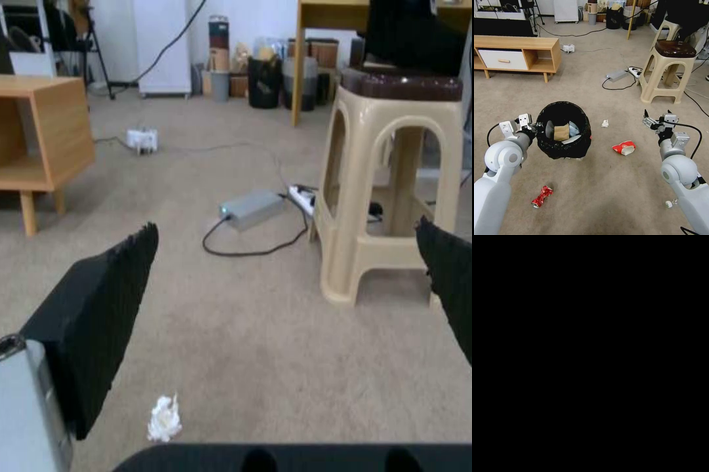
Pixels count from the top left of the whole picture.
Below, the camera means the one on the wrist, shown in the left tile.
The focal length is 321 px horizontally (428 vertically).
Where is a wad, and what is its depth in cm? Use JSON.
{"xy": [165, 418], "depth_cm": 58.8}
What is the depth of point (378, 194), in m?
1.204
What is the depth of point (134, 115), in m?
2.737
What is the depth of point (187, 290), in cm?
93.5
